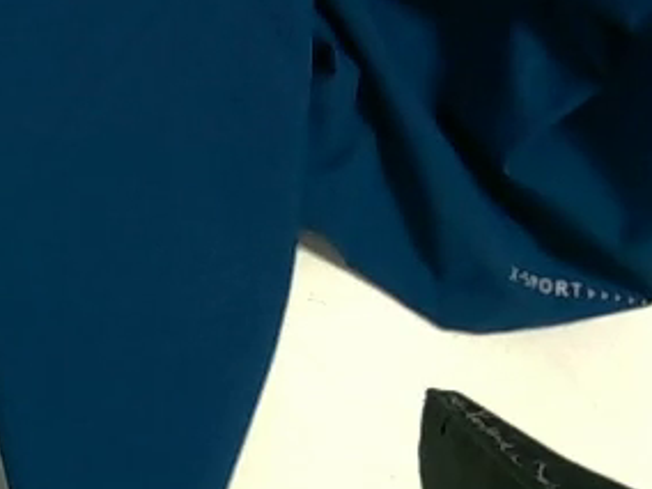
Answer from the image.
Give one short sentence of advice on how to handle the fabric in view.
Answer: Pinch a loose fold gently and lift slowly so the cloth doesn't snag or stretch.
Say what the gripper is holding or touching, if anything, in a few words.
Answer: Nothing that can be clearly seen.
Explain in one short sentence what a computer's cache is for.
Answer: A cache keeps recently or frequently used data close at hand so it can be reached faster.
depth check: the point at (x=125, y=207) beyond the point at (x=373, y=359)?
Answer: nope
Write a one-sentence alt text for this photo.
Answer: Dark blue fabric with small pale lettering lies over a bright, pale surface, with a dark, scuffed object at the bottom edge.
